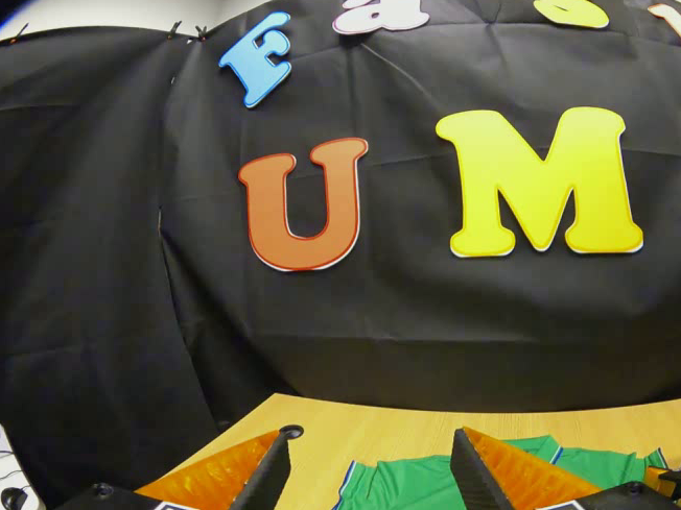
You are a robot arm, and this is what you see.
Q1. Estimate the distance from the camera to pixel (x=524, y=275).
A1. 0.481 m.

Q2. Estimate the distance from the camera to pixel (x=398, y=412).
A2. 0.570 m.

Q3. Estimate the distance from the camera to pixel (x=424, y=124).
A3. 0.561 m.

